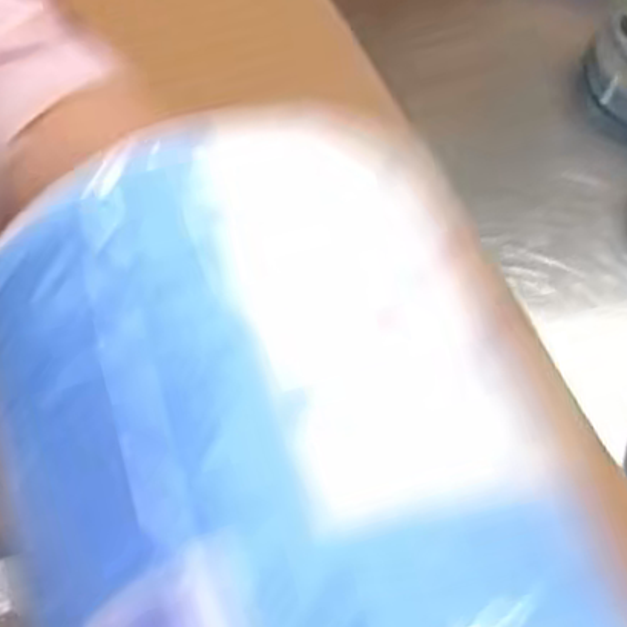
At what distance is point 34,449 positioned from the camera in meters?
0.177

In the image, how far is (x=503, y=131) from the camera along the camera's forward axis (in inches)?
31.88

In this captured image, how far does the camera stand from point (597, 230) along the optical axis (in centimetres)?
78.2

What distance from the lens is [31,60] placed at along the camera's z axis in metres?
0.268
